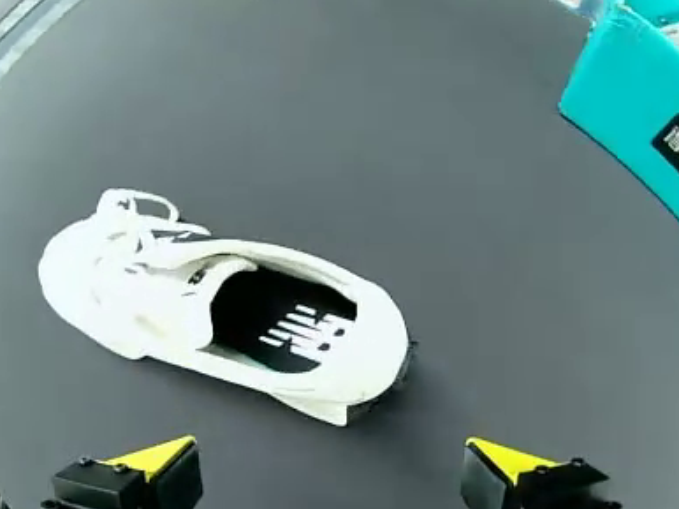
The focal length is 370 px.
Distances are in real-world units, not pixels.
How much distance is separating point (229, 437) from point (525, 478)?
0.721ft

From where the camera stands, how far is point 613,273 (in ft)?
0.864

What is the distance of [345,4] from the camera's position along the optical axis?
15.37 inches

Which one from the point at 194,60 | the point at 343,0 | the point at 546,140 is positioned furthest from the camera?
the point at 343,0

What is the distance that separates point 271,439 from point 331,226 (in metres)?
0.164

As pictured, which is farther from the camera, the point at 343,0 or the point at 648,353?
the point at 343,0

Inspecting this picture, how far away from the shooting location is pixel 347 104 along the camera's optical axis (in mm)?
326

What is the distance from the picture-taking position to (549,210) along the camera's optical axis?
0.284 meters

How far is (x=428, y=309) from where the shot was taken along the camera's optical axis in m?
0.259

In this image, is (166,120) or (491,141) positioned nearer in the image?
(491,141)

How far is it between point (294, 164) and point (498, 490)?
0.913 feet

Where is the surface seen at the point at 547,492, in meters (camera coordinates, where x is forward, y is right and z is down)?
(0.060, 0.047, 0.050)

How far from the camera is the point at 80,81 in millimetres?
384

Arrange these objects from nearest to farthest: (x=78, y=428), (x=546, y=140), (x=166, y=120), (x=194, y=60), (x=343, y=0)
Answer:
(x=78, y=428) → (x=546, y=140) → (x=166, y=120) → (x=194, y=60) → (x=343, y=0)

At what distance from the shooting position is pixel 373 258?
27.4 cm

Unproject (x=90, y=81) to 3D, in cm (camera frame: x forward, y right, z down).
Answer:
(37.9, -32.9, -25.0)

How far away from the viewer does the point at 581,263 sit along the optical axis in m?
0.267

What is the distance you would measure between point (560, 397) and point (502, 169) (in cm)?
19.5

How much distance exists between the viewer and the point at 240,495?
0.217m

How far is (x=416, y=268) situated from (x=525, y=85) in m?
0.255

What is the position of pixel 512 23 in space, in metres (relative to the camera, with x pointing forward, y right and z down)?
(0.381, 0.225, -0.315)

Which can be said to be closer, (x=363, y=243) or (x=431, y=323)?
(x=431, y=323)

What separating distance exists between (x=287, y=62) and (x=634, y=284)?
1.316 feet
